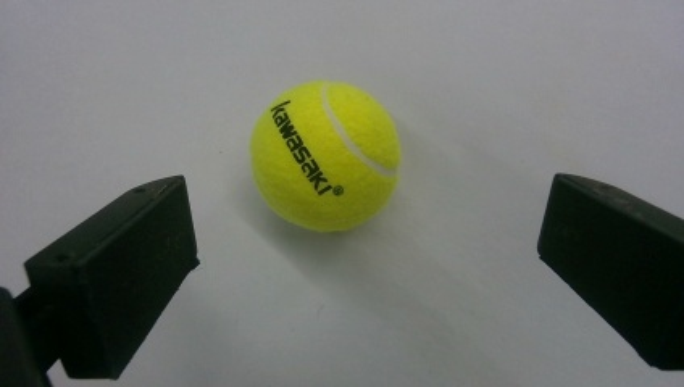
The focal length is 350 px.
Determine the physical width of the ball. Round it. Spell it out.
two inches
